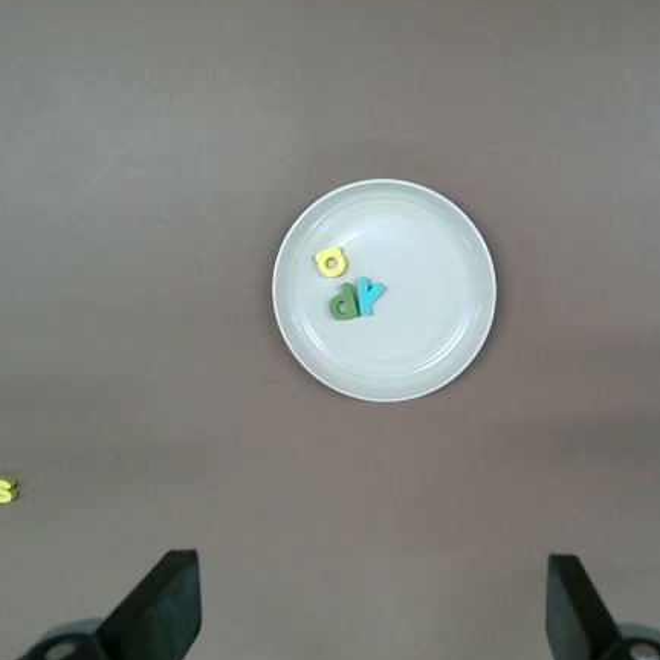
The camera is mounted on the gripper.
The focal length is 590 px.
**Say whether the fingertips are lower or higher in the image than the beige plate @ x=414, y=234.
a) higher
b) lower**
b

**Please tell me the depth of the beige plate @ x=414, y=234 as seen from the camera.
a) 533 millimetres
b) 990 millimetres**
a

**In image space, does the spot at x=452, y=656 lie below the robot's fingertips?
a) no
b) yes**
b

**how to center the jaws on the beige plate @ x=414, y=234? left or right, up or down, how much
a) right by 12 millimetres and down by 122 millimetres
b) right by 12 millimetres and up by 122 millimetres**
b

